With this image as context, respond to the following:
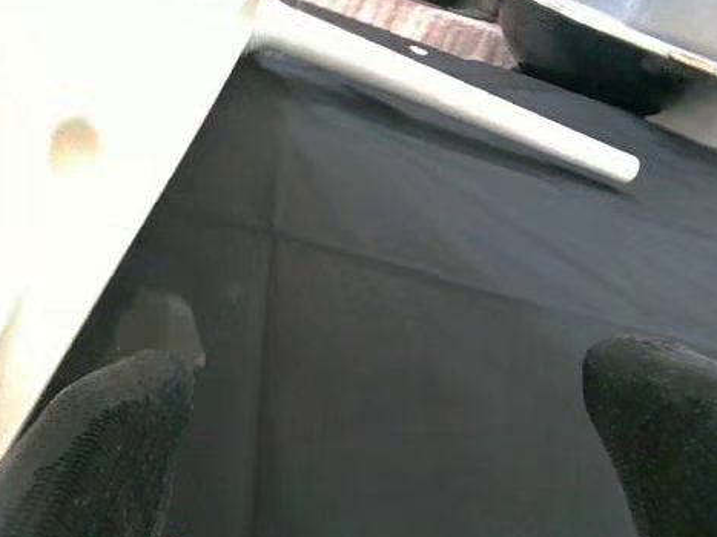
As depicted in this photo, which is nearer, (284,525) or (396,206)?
(284,525)

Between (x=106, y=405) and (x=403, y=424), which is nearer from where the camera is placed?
(x=106, y=405)

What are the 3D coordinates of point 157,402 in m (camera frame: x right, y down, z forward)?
(-0.028, 0.018, 0.084)

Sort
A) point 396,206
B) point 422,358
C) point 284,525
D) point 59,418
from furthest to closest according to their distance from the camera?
point 396,206 > point 422,358 > point 284,525 > point 59,418

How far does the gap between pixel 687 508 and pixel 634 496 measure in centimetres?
1.2

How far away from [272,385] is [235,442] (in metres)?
0.03

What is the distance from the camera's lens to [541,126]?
0.52 metres

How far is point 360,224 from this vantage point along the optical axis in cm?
33.7

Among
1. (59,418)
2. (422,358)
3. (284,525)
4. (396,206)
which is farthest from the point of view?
(396,206)

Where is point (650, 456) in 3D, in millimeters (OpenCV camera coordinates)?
(39, 25, 82)

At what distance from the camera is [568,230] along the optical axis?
436 mm

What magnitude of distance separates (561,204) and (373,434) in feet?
1.04

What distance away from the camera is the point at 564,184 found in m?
0.52

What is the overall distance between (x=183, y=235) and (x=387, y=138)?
0.744 ft

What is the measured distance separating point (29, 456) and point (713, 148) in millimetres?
1026

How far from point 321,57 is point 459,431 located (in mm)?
337

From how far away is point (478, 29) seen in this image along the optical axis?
3.547 ft

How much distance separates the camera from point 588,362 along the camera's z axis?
0.10 metres

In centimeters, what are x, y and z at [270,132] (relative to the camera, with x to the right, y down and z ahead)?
(-5.6, -8.6, 40.1)

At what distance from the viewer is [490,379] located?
0.861 ft

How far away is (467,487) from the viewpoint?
0.21 meters

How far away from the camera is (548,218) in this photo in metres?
0.44

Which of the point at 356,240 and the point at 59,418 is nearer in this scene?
the point at 59,418
